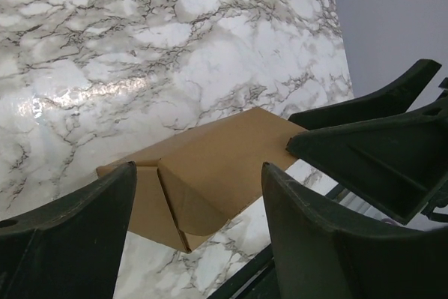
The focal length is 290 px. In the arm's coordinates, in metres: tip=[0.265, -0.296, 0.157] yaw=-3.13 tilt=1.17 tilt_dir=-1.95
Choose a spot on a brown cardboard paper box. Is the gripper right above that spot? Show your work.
Brown cardboard paper box: pixel (198, 176)
Where the gripper would land: (160, 171)
Error right in the picture ≈ 0.015 m
Error up in the picture ≈ -0.003 m
Picture right, in the arm's axes = (cos(yaw), sin(yaw)) = (cos(-3.13), sin(-3.13)) = (-1.000, -0.012)
Picture up, in the arm's axes = (-sin(yaw), cos(yaw)) = (0.012, -1.000)
Move = error right × picture right + error up × picture up = 0.015 × (-1.000, -0.012) + (-0.003) × (0.012, -1.000) = (-0.015, 0.003) m
Target = tip + move = (0.265, -0.296) + (-0.015, 0.003) = (0.250, -0.293) m
Distance to move = √((-0.015)² + 0.003²) = 0.015 m
Lined up (within 0.02 m)? 0.015 < 0.02, so yes
